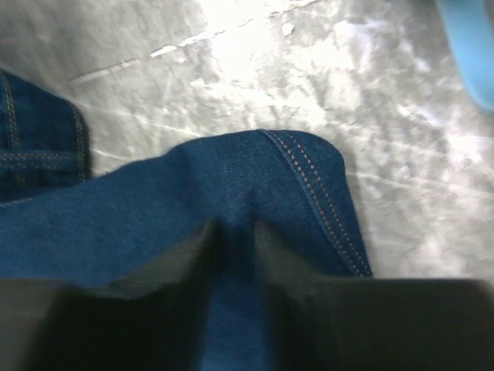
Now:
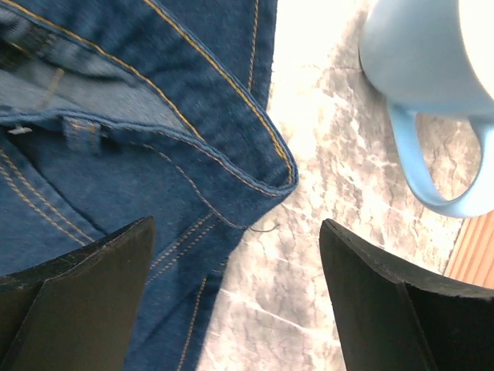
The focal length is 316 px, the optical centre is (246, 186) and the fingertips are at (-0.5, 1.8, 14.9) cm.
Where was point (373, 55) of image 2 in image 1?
out of view
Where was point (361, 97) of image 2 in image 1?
[404, 8]
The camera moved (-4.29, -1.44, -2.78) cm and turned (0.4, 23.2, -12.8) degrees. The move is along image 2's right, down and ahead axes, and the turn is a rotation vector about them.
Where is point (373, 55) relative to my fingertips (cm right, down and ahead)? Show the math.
Same point in image 1: out of view, so can't triangulate
Depth by eye: about 15.3 cm
Right of the camera = (x - centre x) * depth / focal length = (373 - 246) * 15.3 / 316 = 6.1 cm
Down from the camera = (y - centre y) * depth / focal length = (55 - 186) * 15.3 / 316 = -6.3 cm
Offset = (right, down, depth) - fingertips = (6.1, -6.3, 15.3) - (-0.5, 1.8, 14.9) = (6.6, -8.1, 0.4) cm
Between the fingers? no
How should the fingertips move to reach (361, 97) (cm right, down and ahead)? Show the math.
Same point in image 1: (404, 8)
Lens distortion: small
With the camera's turn undone = (404, 8) rotated by (-0.4, -23.2, 12.8) degrees = (295, 54)
Disparity in x = 295 - 361 = -66 px
Pixels from centre = 295 - 246 = 49 px
Depth = (focal length * move right - pixels from centre * move ahead) / disparity = (316 * (-4.29) - 49 * (-2.78)) / (-66) = (-1355.64 - (-136.22)) / (-66) = -1219.42 / (-66) = 18.5 cm
Right of the camera = (x - centre x) * depth / focal length = (361 - 246) * 18.5 / 316 = 6.7 cm
Down from the camera = (y - centre y) * depth / focal length = (97 - 186) * 18.5 / 316 = -5.2 cm
Offset = (right, down, depth) - fingertips = (6.7, -5.2, 18.5) - (-0.5, 1.8, 14.9) = (7.2, -7.0, 3.6) cm
Between the fingers? no
